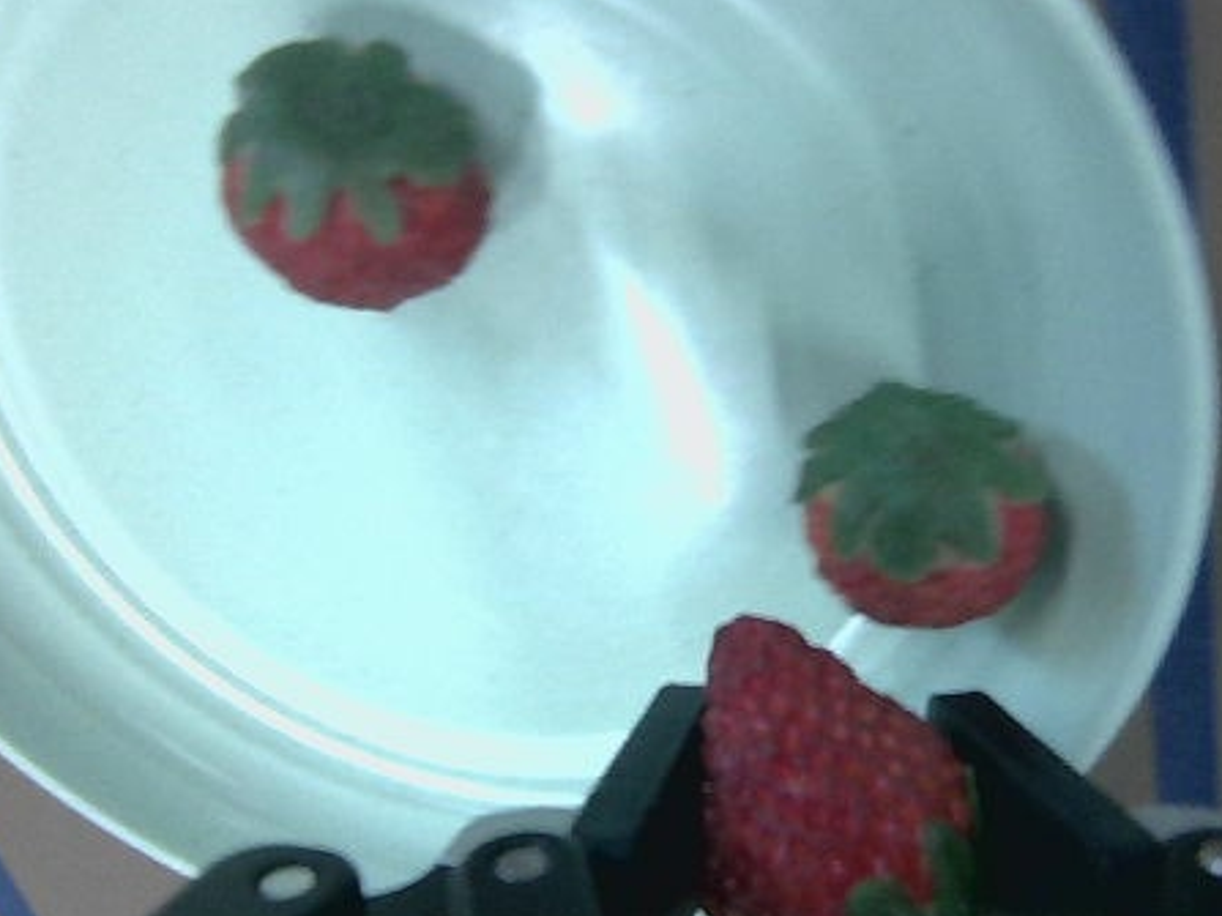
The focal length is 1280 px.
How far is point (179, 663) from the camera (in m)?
0.22
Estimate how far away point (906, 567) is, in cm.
16.1
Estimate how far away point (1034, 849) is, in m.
0.12
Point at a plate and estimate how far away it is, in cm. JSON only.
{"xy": [266, 564], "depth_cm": 20.8}
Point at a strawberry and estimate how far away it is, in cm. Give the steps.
Pixel: (351, 173)
Edge pixels: (222, 173), (482, 173)
Size in pixels = 482 - 222 = 260 px
Real size ~ 3.1 cm
Depth = focal length * real size / size in pixels = 1280 * 3.1 / 260 = 15.3 cm
